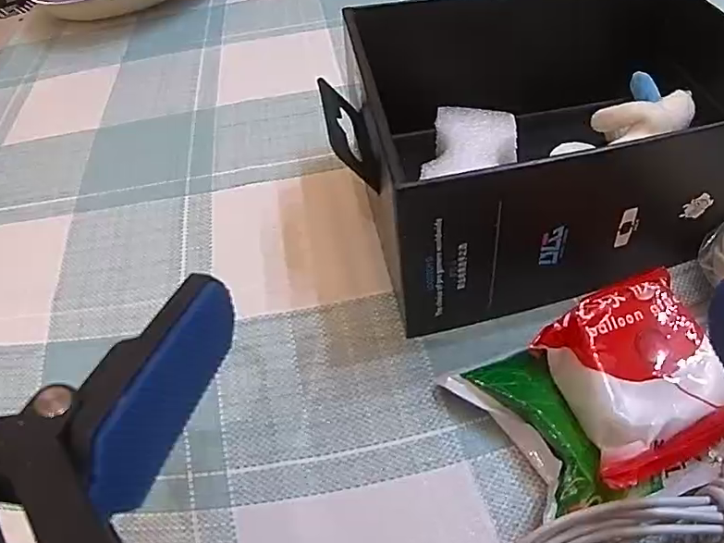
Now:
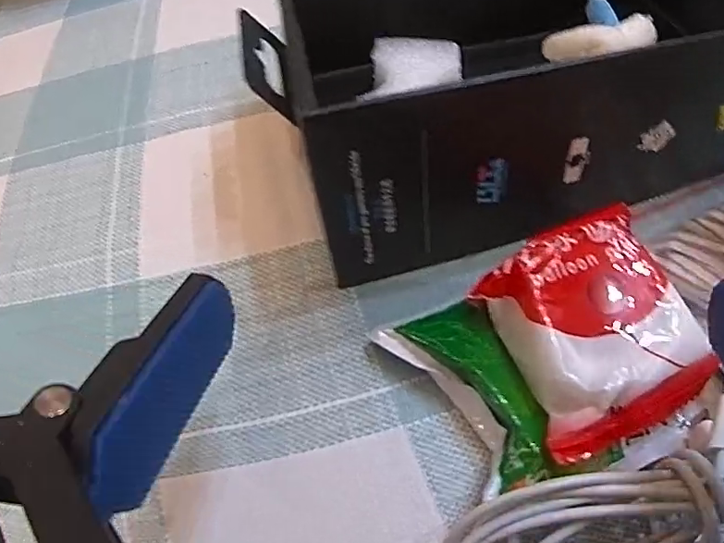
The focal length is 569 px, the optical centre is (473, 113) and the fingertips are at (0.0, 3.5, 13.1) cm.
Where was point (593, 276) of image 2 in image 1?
[639, 329]
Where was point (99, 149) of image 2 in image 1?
[165, 196]
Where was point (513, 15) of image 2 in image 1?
[561, 85]
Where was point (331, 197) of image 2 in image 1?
[413, 258]
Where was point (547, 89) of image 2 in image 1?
[604, 165]
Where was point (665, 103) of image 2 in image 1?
[704, 176]
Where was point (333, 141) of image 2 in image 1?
[418, 210]
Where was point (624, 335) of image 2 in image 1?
[666, 379]
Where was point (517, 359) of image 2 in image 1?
[571, 402]
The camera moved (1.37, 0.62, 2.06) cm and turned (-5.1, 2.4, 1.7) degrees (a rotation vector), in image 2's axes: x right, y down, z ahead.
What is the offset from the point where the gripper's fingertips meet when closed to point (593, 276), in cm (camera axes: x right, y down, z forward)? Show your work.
Same point in image 1: (639, 329)
Lens distortion: too large to triangulate
Depth ≈ 15.0 cm
Right of the camera ≈ 3.3 cm
Down from the camera ≈ 4.5 cm
From the fingertips = (right, down, depth) - fingertips = (3.3, 4.5, 15.0) - (0.0, 3.5, 13.1) = (3.3, 1.0, 1.9) cm
Would closing now pinch that exact spot? no
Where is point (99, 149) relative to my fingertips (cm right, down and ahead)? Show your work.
Same point in image 1: (165, 196)
Lens distortion: too large to triangulate
Depth ≈ 21.8 cm
Right of the camera ≈ -17.0 cm
Down from the camera ≈ 1.6 cm
From the fingertips = (right, down, depth) - fingertips = (-17.0, 1.6, 21.8) - (0.0, 3.5, 13.1) = (-17.0, -1.9, 8.7) cm
Would closing now pinch that exact spot? no
